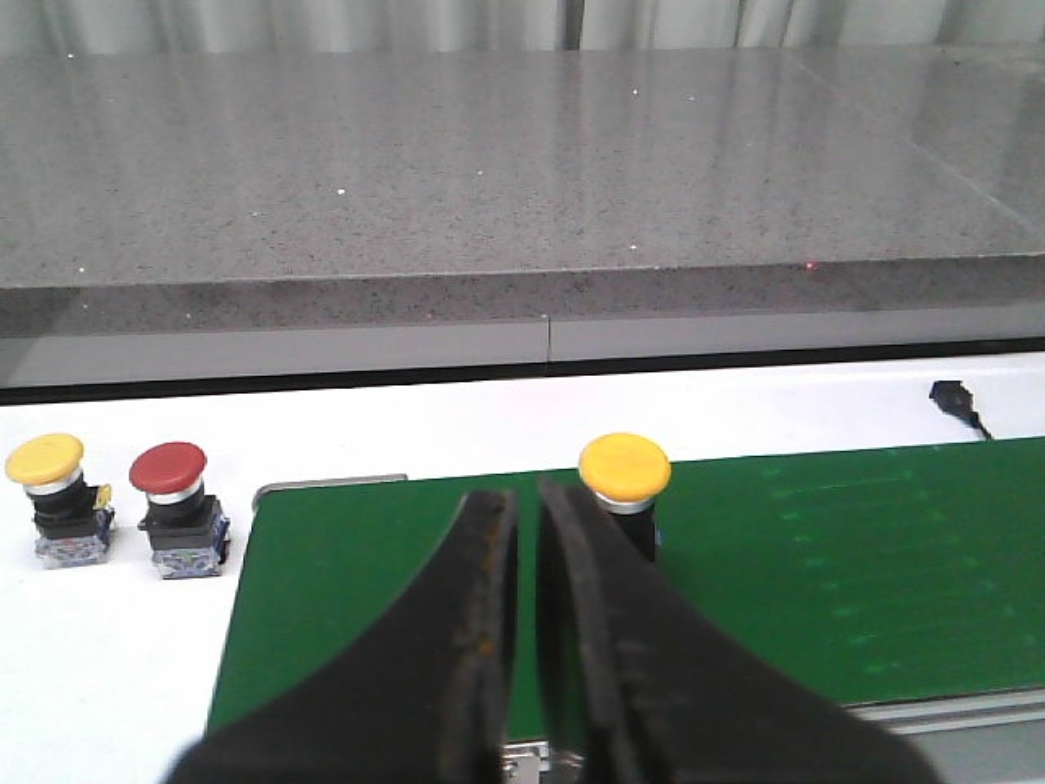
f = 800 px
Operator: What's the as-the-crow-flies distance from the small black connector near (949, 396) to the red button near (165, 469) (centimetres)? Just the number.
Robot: 52.7
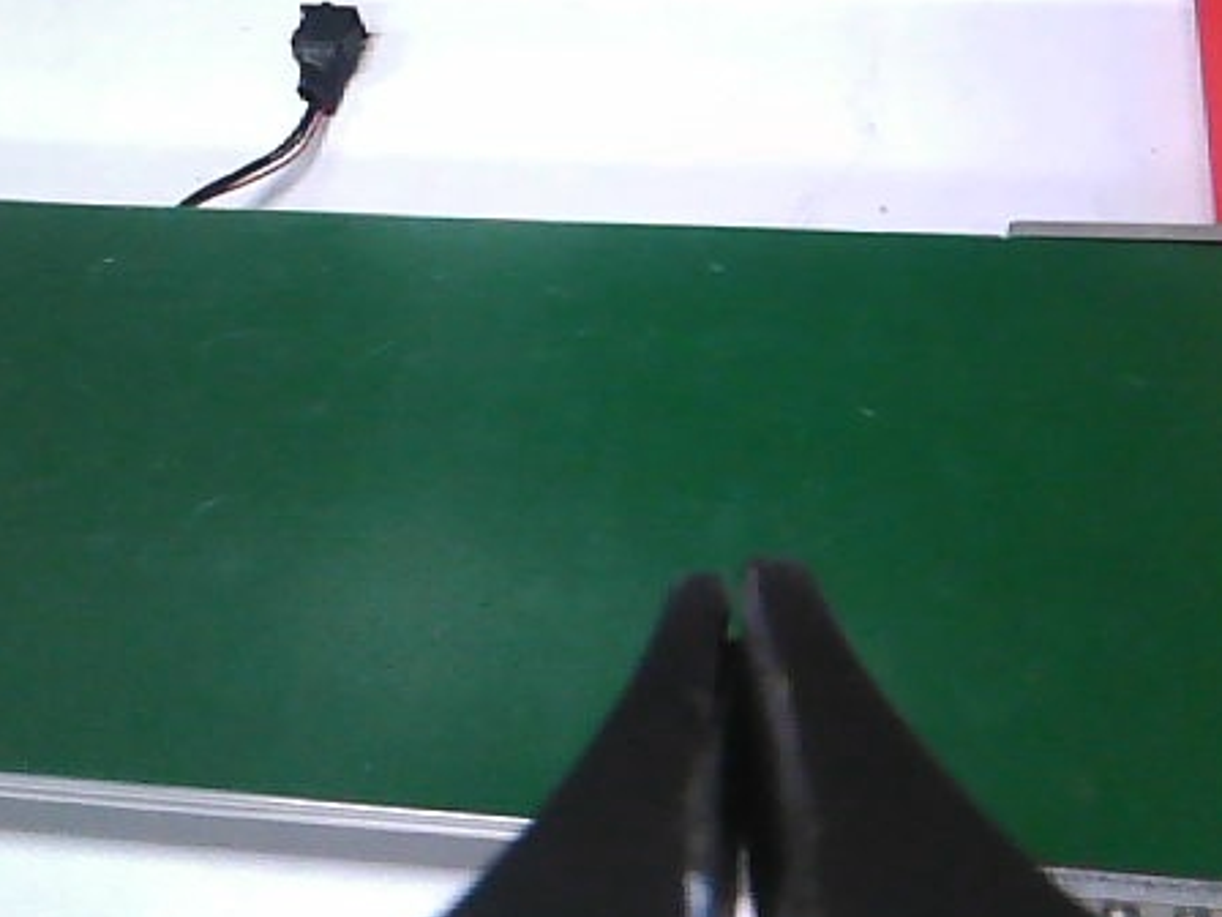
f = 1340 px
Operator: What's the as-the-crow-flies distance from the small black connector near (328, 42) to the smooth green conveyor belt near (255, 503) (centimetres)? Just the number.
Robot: 20.8
